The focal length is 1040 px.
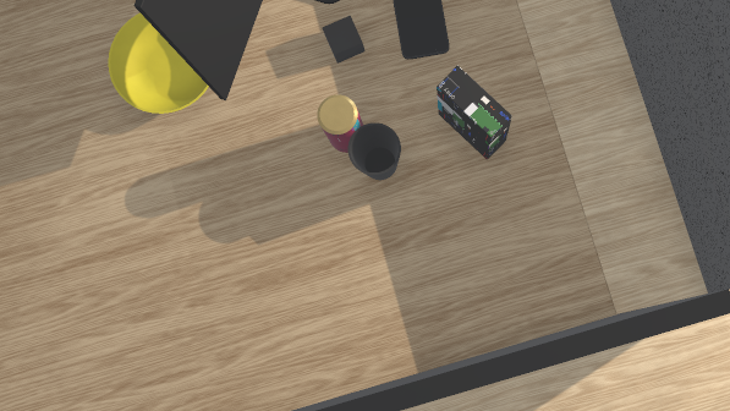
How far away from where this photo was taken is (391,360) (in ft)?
4.716

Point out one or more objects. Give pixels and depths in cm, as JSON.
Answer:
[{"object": "phone", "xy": [418, 9], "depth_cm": 149.4}, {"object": "bowl", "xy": [151, 70], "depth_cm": 152.0}, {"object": "block", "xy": [344, 39], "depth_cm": 146.1}, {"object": "box", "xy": [472, 113], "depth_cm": 131.2}]

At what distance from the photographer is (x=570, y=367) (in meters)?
2.152

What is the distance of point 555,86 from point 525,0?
204mm

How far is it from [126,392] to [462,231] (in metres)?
0.514

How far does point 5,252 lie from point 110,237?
0.151 m

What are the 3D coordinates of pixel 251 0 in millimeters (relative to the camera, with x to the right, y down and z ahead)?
(-147, -266, 1360)

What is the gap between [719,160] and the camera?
1.805 metres

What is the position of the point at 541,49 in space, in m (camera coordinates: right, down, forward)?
(0.383, -0.340, 2.249)

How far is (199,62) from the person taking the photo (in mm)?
1242

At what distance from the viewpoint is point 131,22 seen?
1500 mm

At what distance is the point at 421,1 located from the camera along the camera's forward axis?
1.496 metres

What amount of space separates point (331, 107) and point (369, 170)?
0.489 feet

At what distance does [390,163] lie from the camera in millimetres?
1471

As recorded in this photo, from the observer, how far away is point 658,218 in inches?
85.74
